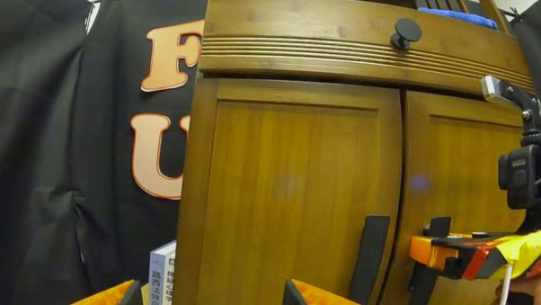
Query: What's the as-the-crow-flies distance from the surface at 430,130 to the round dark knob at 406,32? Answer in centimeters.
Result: Around 14.8 centimetres, point to point.
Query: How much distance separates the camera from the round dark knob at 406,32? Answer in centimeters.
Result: Approximately 31.9 centimetres.
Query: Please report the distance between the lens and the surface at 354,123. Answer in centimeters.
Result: Roughly 35.6 centimetres.
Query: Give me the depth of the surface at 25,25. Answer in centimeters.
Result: Maybe 64.7 centimetres.
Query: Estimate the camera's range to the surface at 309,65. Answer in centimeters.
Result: Approximately 35.4 centimetres.
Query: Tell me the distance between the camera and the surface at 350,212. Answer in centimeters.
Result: Depth: 34.6 centimetres.
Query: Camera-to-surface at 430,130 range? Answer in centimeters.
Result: Roughly 35.1 centimetres.
